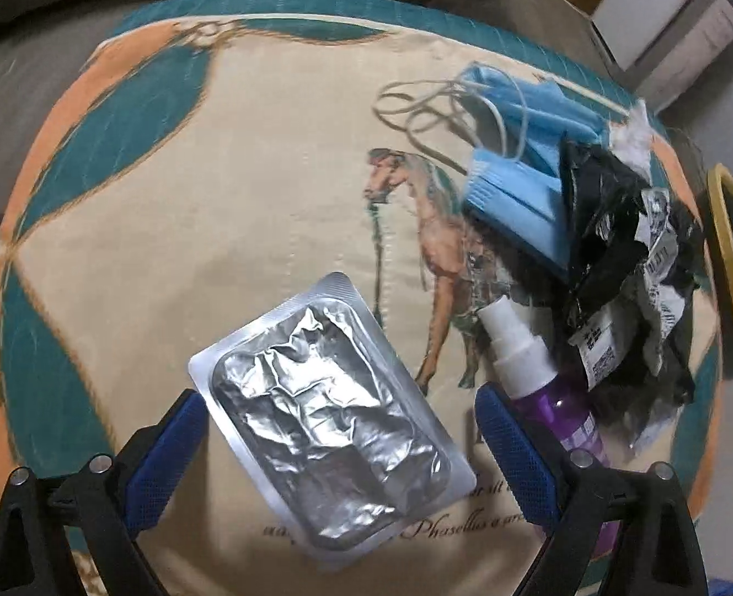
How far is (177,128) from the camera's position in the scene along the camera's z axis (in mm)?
129

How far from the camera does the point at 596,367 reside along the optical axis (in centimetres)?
10.4

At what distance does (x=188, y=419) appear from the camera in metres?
0.091

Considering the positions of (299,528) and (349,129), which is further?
(349,129)

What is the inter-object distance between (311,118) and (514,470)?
0.529 ft

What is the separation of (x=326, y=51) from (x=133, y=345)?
0.175 meters

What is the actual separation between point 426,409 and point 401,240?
67 millimetres

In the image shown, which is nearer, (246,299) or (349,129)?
(246,299)

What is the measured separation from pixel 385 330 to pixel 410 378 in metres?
0.020

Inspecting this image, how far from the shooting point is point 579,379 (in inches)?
4.27

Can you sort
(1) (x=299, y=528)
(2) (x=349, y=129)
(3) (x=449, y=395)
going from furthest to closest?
(2) (x=349, y=129), (3) (x=449, y=395), (1) (x=299, y=528)

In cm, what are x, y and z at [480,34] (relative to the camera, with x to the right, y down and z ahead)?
(8.1, -17.8, 17.1)

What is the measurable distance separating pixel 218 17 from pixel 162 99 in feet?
0.242

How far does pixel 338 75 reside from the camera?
5.89 inches

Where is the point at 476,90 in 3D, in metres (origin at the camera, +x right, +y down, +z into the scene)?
(0.056, -0.102, 0.140)

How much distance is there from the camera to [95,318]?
4.10 inches

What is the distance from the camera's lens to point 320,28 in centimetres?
15.1

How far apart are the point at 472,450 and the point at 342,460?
2.03 inches

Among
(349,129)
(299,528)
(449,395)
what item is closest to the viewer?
(299,528)

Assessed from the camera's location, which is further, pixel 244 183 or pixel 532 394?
pixel 244 183

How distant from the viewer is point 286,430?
10.7 centimetres

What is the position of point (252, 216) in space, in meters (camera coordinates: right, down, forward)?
(-0.045, -0.032, 0.127)

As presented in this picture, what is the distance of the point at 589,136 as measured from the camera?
0.134 meters
